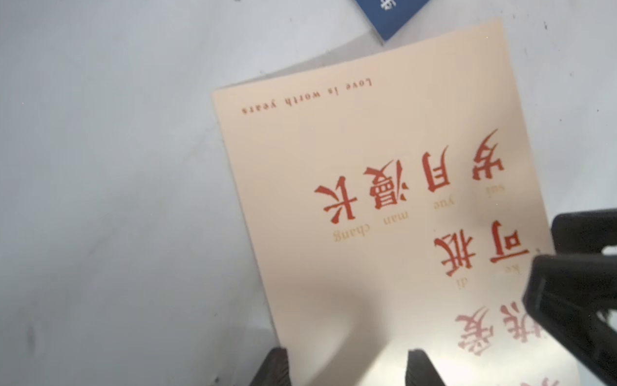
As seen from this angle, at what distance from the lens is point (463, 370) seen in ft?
0.361

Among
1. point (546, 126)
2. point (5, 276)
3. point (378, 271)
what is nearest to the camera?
point (5, 276)

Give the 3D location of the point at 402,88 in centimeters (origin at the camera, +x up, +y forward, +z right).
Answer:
(3.5, 11.2, 3.4)

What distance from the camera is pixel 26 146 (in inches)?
3.40

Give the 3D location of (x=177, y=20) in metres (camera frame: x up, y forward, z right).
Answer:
(0.045, 0.096, -0.035)

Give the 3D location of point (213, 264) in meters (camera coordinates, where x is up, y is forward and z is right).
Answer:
(-0.018, 0.098, -0.025)

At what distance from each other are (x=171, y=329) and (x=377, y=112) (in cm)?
8.4

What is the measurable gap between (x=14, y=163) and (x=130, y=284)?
0.036 m

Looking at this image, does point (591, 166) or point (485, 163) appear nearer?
point (485, 163)

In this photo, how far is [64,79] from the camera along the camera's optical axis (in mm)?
89

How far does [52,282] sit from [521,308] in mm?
146

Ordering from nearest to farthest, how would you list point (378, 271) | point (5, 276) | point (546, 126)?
point (5, 276)
point (378, 271)
point (546, 126)

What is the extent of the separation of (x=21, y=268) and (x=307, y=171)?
70 millimetres

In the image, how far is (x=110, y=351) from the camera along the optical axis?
90mm

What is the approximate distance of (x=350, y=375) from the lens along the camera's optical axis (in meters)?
0.104

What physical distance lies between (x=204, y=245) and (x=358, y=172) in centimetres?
4.9

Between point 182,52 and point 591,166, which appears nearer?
point 182,52

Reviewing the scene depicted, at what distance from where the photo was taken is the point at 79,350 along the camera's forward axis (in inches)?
3.48

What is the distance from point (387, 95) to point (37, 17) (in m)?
0.093

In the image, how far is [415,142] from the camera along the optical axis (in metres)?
0.110

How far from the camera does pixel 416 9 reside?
0.400 ft

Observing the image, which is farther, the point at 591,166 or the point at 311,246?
the point at 591,166

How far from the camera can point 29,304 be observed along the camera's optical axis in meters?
0.086
